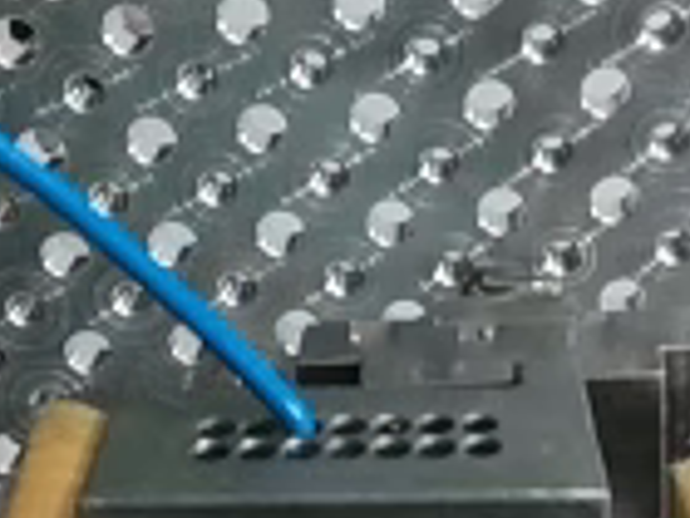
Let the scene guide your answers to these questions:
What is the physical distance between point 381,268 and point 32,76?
0.230ft

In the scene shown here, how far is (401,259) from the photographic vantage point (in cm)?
26.8

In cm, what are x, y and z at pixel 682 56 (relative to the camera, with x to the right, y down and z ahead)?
(5.7, -3.4, 24.9)

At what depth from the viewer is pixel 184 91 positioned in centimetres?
26.0

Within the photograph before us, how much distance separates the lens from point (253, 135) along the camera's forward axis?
0.262 metres

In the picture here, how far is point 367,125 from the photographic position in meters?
0.260

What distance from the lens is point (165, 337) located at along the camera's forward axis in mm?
279

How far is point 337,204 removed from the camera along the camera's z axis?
26.5cm

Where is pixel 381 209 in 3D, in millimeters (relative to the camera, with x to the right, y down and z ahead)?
(7, -9, 265)

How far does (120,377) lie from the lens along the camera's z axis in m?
0.283

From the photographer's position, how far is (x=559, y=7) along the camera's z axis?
0.812 feet

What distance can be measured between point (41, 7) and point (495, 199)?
0.279ft
